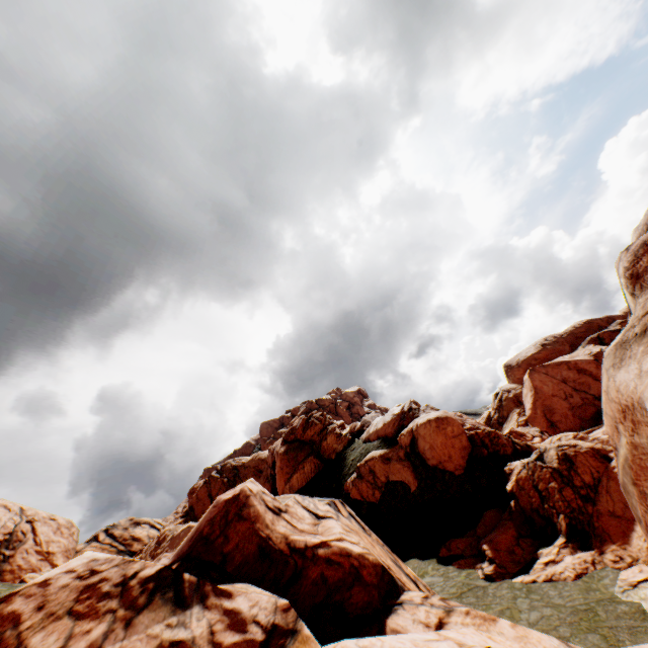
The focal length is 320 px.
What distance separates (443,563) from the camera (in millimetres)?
21188

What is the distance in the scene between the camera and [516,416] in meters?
59.9

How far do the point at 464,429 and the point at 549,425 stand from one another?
2760 centimetres

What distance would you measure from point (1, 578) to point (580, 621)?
79.3 metres

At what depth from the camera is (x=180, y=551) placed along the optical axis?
10461 millimetres

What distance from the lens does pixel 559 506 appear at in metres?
19.3

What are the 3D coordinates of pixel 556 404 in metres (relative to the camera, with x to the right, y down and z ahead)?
(34.83, 12.06, 48.56)

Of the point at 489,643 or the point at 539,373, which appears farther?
the point at 539,373

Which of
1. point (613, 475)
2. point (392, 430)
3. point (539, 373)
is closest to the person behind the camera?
point (613, 475)

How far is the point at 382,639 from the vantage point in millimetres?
5754

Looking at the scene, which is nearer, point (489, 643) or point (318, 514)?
point (489, 643)

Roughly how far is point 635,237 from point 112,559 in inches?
763

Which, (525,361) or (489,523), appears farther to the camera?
(525,361)

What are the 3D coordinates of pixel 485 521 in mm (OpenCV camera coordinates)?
(11402, 13975, 22875)

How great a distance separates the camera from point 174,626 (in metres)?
7.11

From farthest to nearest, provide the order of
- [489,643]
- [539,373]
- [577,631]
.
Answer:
[539,373], [577,631], [489,643]

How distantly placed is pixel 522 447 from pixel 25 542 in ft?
268

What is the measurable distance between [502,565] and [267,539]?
15482mm

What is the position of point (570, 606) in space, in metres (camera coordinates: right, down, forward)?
(10.55, 12.11, 13.87)

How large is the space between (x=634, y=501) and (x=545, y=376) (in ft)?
176

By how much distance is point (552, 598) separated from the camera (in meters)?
14.7

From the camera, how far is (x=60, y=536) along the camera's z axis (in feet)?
211

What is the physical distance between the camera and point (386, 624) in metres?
9.46
